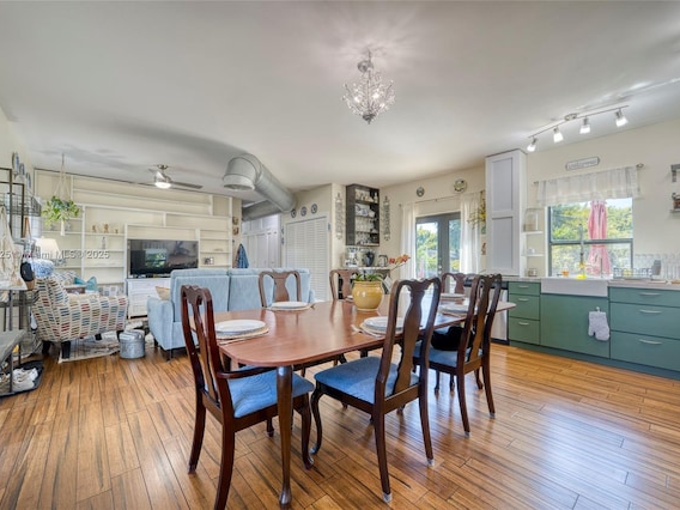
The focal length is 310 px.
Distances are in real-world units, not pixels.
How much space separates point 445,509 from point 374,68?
2.80 meters

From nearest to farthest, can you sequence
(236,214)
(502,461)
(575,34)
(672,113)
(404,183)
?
(502,461) < (575,34) < (672,113) < (404,183) < (236,214)

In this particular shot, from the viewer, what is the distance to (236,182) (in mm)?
4134

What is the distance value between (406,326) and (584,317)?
310 cm

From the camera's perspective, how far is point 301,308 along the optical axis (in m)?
2.28

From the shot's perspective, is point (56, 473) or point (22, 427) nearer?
point (56, 473)

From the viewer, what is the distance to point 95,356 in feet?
11.4

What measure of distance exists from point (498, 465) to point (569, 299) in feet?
8.60

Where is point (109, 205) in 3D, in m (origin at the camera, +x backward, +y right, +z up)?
(-6.02, -4.55, 0.98)

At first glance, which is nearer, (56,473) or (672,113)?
(56,473)

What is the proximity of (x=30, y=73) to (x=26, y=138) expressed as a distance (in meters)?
1.97

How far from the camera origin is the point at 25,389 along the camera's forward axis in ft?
8.34

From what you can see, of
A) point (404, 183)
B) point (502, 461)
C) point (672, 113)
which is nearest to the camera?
point (502, 461)

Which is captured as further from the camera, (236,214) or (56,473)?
(236,214)

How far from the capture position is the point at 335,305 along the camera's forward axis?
245cm

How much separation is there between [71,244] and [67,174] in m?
1.29

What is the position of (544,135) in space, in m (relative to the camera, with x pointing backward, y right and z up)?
(-3.71, 2.46, 1.44)

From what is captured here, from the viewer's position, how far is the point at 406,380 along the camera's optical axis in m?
1.60

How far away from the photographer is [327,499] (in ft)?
4.74

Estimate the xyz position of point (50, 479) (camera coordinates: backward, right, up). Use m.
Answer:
(-1.56, -1.48, -1.15)

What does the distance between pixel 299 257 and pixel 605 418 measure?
18.1 feet

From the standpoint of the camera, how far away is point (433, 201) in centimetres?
555

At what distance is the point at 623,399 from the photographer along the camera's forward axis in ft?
8.24
